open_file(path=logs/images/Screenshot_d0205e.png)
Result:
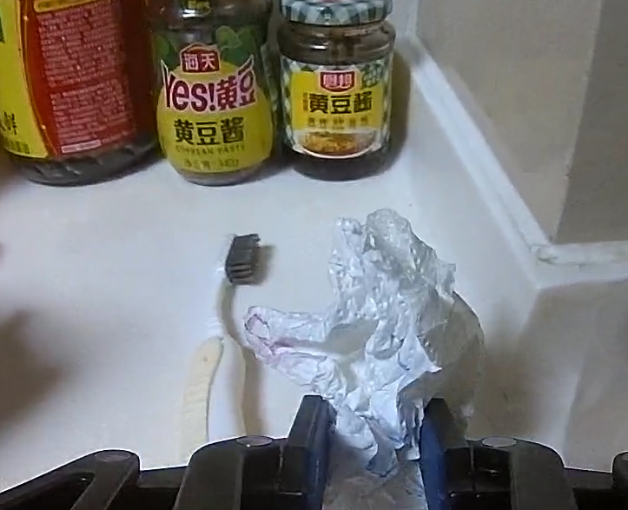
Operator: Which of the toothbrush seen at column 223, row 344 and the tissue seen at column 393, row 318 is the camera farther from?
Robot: the toothbrush
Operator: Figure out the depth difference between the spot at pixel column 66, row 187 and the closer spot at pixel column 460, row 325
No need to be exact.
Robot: 243 millimeters
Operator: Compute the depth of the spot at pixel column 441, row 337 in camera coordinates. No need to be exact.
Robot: 123 millimeters
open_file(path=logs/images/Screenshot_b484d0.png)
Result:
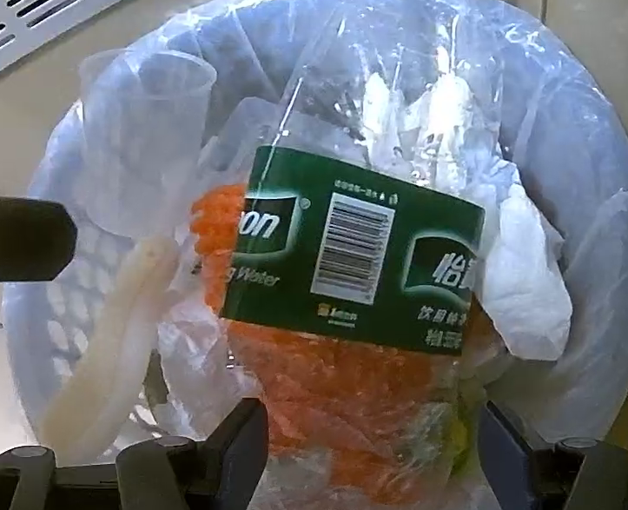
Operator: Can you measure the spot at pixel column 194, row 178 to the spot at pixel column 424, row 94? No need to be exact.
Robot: 96 millimeters
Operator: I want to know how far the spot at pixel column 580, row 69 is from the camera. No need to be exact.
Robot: 204 millimeters
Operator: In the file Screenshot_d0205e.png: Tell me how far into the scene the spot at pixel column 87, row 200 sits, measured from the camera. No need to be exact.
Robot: 356 millimeters
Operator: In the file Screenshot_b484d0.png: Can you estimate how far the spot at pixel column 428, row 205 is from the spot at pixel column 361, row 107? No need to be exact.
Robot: 62 millimeters
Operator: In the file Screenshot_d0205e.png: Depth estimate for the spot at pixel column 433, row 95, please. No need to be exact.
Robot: 321 millimeters
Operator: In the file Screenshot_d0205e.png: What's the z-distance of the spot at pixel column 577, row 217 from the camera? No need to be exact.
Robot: 205 millimeters
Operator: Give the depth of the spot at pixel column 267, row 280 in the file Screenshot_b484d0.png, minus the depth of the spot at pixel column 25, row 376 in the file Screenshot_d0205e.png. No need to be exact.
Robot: -60 millimeters
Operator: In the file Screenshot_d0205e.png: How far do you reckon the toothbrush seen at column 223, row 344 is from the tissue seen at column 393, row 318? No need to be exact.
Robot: 135 millimeters
